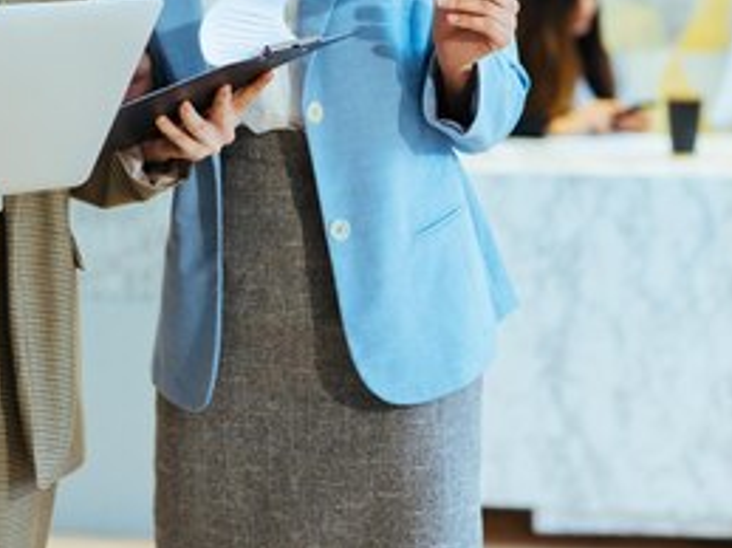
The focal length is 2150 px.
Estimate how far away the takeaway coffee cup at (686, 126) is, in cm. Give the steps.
Edges: (683, 96), (683, 155)
Real span ≈ 11.9 cm
Apparent span = 155 - 96 = 59 px
Depth = focal length * real span / apparent span = 2150 * 11.9 / 59 = 433.6 cm
